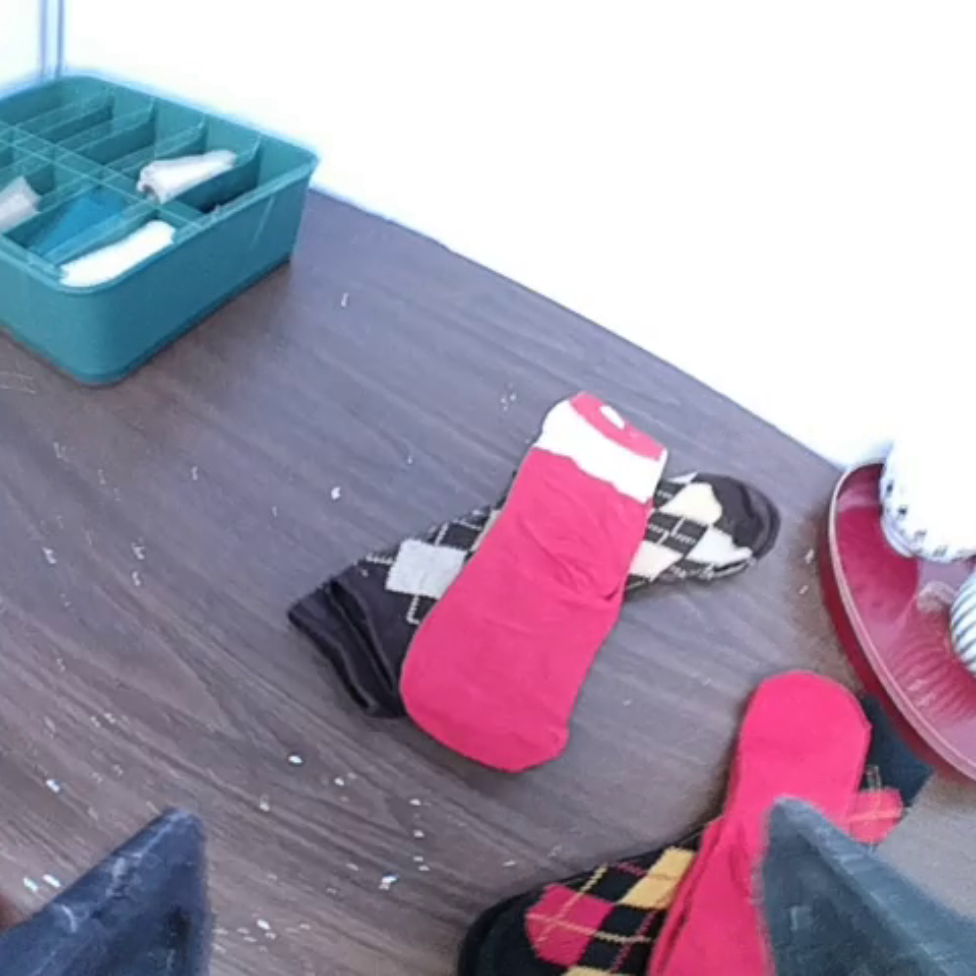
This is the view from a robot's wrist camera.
Compute the lateral displacement of the red sock near x=501, y=651 from the center of the fingertips. In cm, please. Number only. Use signs: + is right.
=> +1.2
how far is the red sock near x=501, y=651 in front of gripper along the direction its pointing
In cm, please. Number only.
=> 20.5
